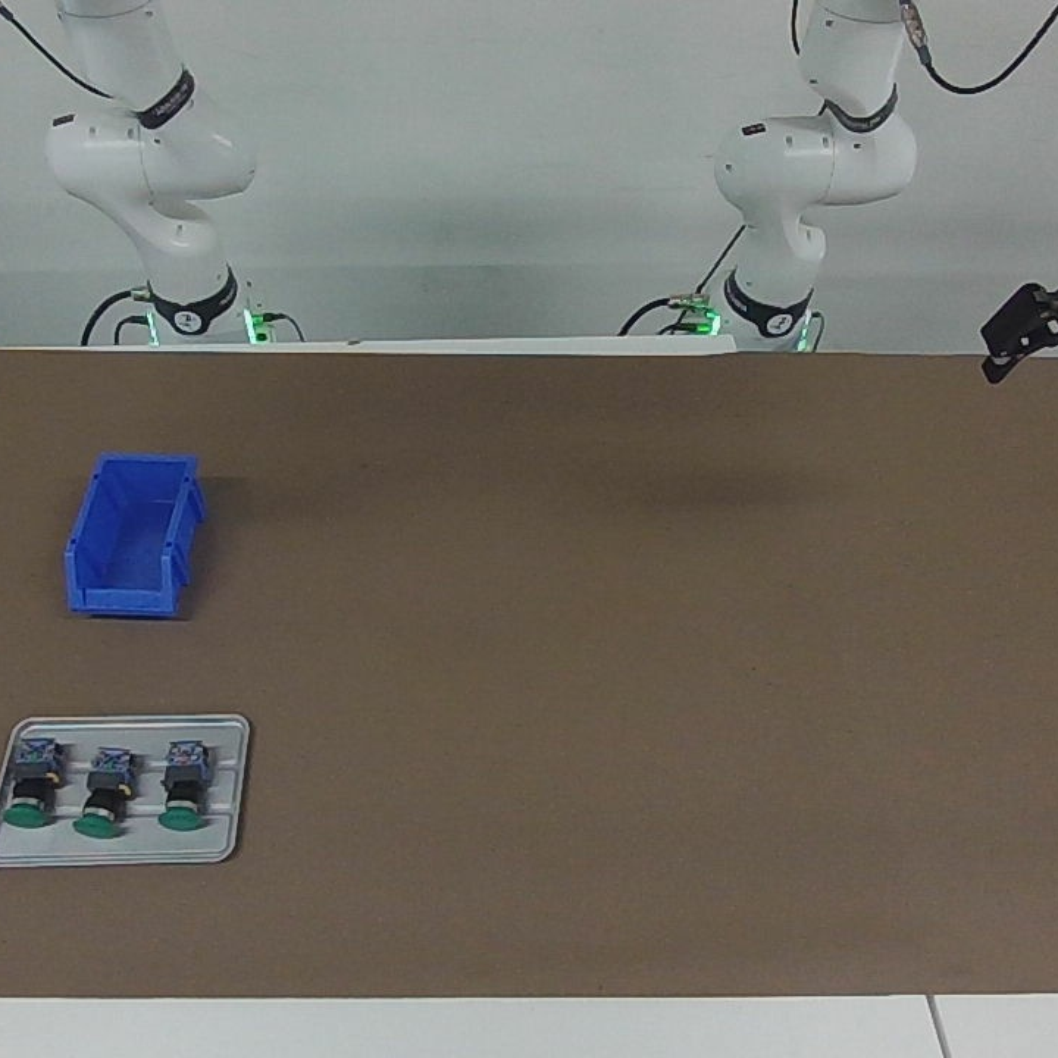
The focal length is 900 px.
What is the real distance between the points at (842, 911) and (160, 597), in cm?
74.1
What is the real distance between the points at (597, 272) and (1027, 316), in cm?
131.4
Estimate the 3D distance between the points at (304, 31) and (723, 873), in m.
1.41
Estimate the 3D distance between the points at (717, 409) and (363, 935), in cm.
76.8
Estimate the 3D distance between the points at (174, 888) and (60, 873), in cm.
10.8
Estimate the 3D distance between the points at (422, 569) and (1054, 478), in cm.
80.3
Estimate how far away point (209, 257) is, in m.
1.22
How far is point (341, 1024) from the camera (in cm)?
76.8
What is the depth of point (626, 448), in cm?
114.9
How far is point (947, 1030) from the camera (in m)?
0.77
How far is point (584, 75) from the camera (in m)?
1.57
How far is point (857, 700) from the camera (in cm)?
94.5
